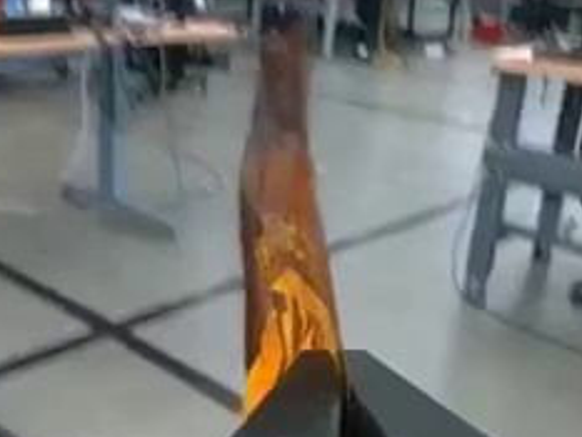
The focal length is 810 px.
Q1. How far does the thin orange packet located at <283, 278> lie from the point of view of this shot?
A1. 0.11 m

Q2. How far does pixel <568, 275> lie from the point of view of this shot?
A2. 3.01 m

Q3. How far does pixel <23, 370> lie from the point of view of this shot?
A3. 2.06 m

